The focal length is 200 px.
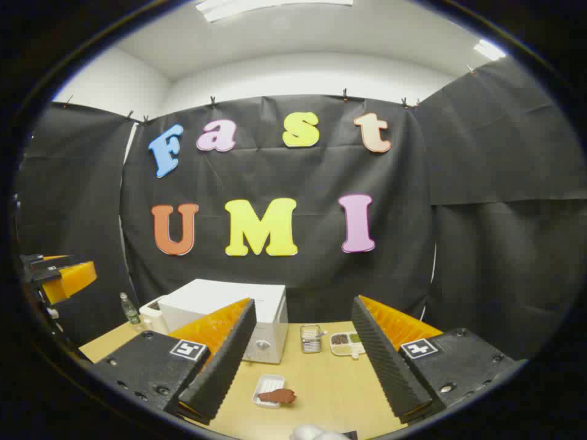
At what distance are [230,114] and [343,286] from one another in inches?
48.72

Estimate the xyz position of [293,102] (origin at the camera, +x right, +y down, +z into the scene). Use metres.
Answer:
(-0.002, -0.772, 0.948)

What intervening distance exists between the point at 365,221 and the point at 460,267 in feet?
1.755

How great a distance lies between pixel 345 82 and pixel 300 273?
134.6 centimetres

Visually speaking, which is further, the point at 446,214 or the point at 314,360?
the point at 446,214

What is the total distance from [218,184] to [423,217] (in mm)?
1067

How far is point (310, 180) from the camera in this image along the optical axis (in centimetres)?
93.9

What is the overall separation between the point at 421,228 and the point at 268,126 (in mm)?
1000

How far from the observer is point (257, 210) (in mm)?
949

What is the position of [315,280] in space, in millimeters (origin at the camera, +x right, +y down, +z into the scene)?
(103, 328, 899)

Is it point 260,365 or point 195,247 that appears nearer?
point 260,365

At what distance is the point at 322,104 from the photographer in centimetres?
93.6

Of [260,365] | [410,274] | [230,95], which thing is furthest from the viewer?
[230,95]

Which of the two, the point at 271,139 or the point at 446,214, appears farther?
the point at 271,139

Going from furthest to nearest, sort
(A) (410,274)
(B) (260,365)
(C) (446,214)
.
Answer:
(A) (410,274) > (C) (446,214) > (B) (260,365)

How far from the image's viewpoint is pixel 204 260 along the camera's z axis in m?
0.920

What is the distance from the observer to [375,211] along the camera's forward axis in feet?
2.861

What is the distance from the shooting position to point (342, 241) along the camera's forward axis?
0.893 m

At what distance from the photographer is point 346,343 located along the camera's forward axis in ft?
1.948

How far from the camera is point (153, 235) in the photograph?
0.937m

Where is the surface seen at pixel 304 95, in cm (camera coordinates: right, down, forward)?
(6.2, -84.1, 94.4)

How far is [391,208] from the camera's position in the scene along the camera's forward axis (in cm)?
87.9

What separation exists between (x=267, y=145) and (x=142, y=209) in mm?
871
